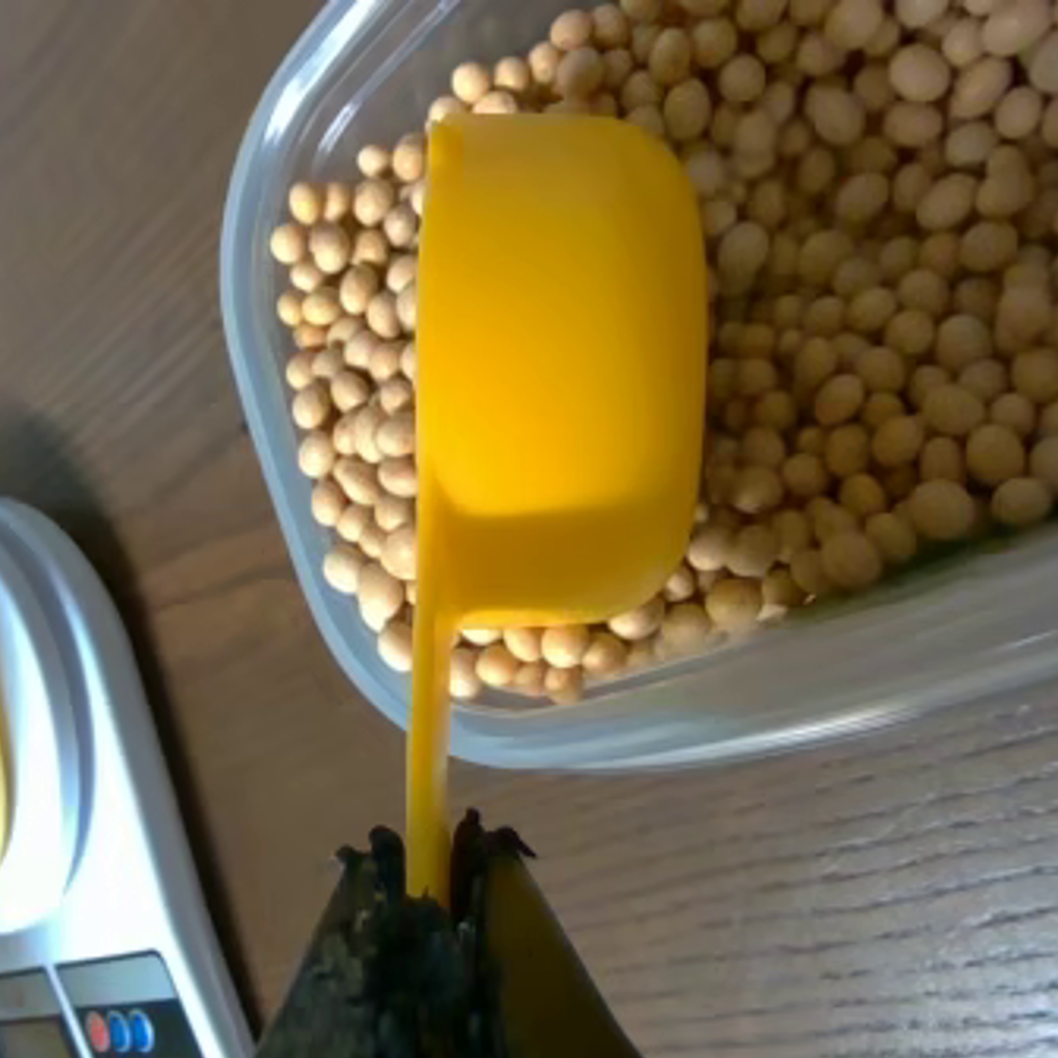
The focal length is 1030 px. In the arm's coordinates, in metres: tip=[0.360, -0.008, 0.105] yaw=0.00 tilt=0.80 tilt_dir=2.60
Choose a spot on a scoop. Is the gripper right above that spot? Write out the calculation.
Scoop: at (562, 316)
Where the gripper would land: (840, 736)
Error right in the image ≈ 0.004 m
Error up in the image ≈ 0.059 m
Image right, in the arm's axes = (cos(yaw), sin(yaw)) = (cos(0.00), sin(0.00)) = (1.000, 0.000)
Image up, in the arm's axes = (-sin(yaw), cos(yaw)) = (0.000, 1.000)
Move = error right · image right + error up · image up = 0.004 · (1.000, 0.000) + 0.059 · (0.000, 1.000) = (0.004, 0.059) m
Goal = tip + move = (0.360, -0.008) + (0.004, 0.059) = (0.364, 0.051) m
Distance to move = √(0.004² + 0.059²) = 0.059 m
Lined up (within 0.02 m)? 0.059 ≥ 0.02, so no
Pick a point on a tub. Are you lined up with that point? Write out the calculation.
Tub: at (262, 288)
Where the gripper would land: (840, 736)
Error right in the image ≈ -0.068 m
Error up in the image ≈ 0.076 m
Image right, in the arm's axes = (cos(yaw), sin(yaw)) = (cos(0.00), sin(0.00)) = (1.000, 0.000)
Image up, in the arm's axes = (-sin(yaw), cos(yaw)) = (0.000, 1.000)
Move = error right · image right + error up · image up = -0.068 · (1.000, 0.000) + 0.076 · (0.000, 1.000) = (-0.068, 0.076) m
Goal = tip + move = (0.360, -0.008) + (-0.068, 0.076) = (0.292, 0.068) m
Distance to move = √((-0.068)² + 0.076²) = 0.102 m
Lined up (within 0.02 m)? 0.102 ≥ 0.02, so no
